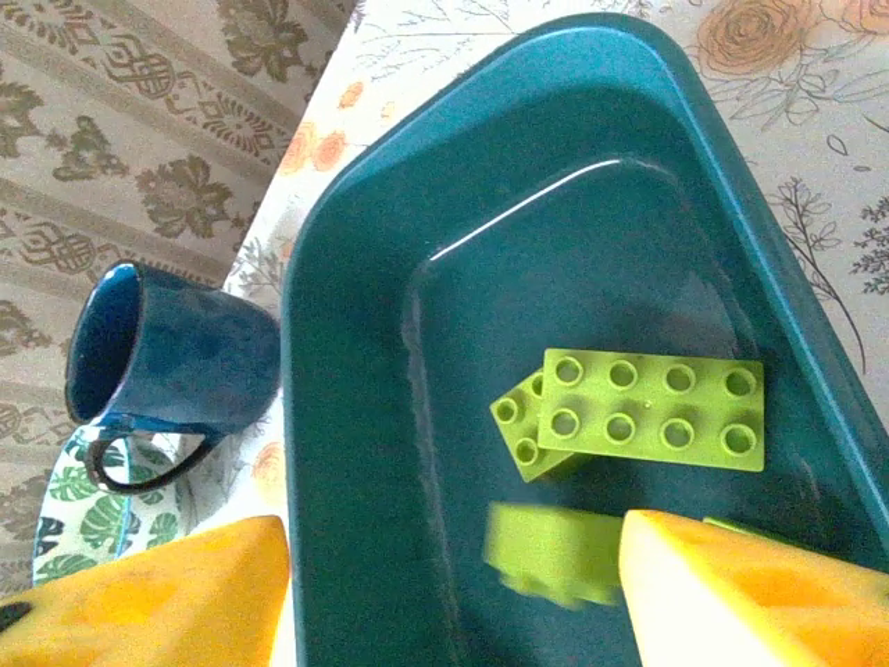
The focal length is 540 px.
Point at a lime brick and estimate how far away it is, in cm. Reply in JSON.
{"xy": [553, 553], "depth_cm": 15.4}
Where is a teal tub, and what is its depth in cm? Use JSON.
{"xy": [347, 348], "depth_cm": 22.6}
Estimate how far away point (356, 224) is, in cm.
23.0
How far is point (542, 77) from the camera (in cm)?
18.0
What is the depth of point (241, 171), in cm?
44.8
